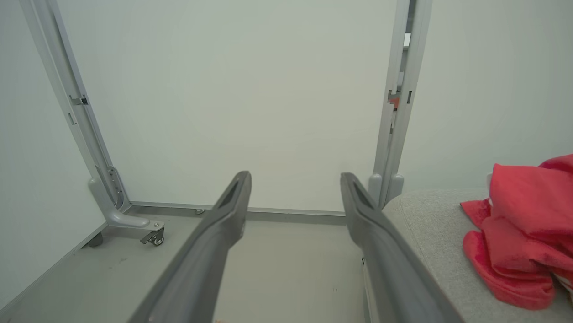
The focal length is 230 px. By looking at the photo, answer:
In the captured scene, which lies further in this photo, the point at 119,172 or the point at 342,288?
the point at 119,172

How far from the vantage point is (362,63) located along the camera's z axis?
575 millimetres

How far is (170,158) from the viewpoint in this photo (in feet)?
2.52

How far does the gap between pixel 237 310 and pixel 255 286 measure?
7.6 cm

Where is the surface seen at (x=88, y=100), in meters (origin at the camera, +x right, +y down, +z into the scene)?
(-0.640, -0.195, 0.700)

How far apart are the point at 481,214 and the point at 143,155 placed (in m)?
0.92

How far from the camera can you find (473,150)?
62.5 centimetres

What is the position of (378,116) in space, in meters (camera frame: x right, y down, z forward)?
(0.260, -0.127, 0.628)

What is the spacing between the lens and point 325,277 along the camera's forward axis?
631 millimetres

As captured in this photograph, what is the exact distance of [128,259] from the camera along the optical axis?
0.71 meters

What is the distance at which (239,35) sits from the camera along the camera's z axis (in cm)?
58.0

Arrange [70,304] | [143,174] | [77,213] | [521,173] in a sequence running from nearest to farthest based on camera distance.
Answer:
1. [521,173]
2. [70,304]
3. [77,213]
4. [143,174]

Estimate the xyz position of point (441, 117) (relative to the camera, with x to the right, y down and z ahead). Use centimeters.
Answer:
(42.8, -12.1, 60.2)

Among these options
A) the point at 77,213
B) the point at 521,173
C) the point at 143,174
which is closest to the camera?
the point at 521,173

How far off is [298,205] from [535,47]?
765 millimetres

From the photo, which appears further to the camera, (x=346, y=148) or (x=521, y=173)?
(x=346, y=148)

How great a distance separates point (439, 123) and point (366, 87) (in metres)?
0.23

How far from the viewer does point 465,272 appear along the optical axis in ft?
0.87

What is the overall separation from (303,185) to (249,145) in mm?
222

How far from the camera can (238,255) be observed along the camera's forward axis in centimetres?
71.2

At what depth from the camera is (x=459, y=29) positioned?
1.667 ft

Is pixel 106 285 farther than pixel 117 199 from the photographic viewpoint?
No

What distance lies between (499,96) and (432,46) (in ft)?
0.75
